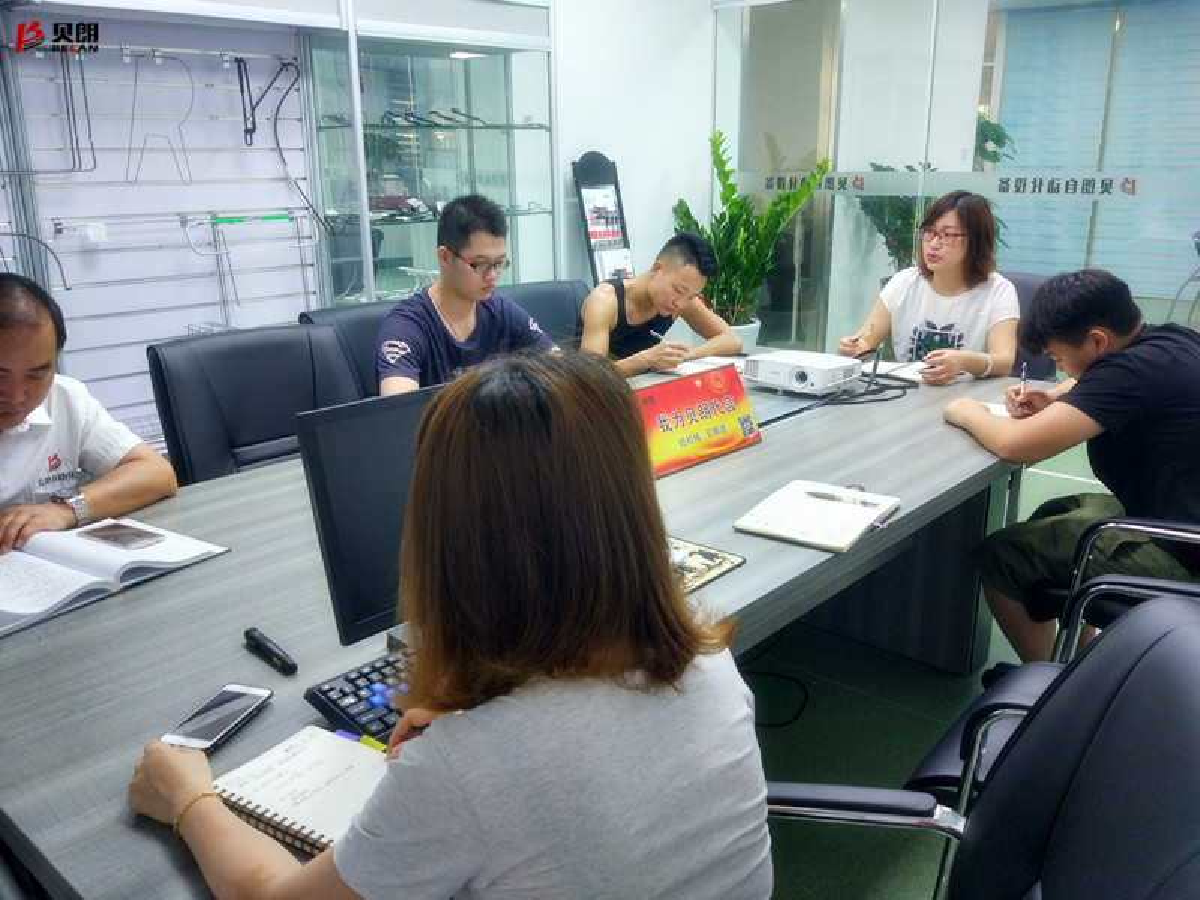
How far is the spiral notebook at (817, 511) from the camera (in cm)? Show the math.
Opposite edges: (734, 529), (899, 500)
Physical size parallel to the image plane ~ 31.0 cm
Size in pixels = sqrt((899 - 734)**2 + (529 - 500)**2) = 168 px
Focal length ~ 970 px
Distance from the camera = focal length * physical size / size in pixels = 970 * 31.0 / 168 = 179.0 cm
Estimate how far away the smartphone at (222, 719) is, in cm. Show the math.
Opposite edges: (159, 739), (272, 694)
Physical size parallel to the image plane ~ 14.7 cm
Size in pixels = sqrt((272 - 159)**2 + (739 - 694)**2) = 122 px
Distance from the camera = focal length * physical size / size in pixels = 970 * 14.7 / 122 = 116.9 cm
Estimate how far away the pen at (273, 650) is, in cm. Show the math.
Opposite edges: (244, 632), (296, 673)
Physical size parallel to the image plane ~ 9.0 cm
Size in pixels = sqrt((296 - 244)**2 + (673 - 632)**2) = 66 px
Distance from the camera = focal length * physical size / size in pixels = 970 * 9.0 / 66 = 132.3 cm
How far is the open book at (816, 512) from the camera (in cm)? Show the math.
Opposite edges: (733, 528), (899, 500)
Physical size parallel to the image plane ~ 31.0 cm
Size in pixels = sqrt((899 - 733)**2 + (528 - 500)**2) = 168 px
Distance from the camera = focal length * physical size / size in pixels = 970 * 31.0 / 168 = 179.0 cm
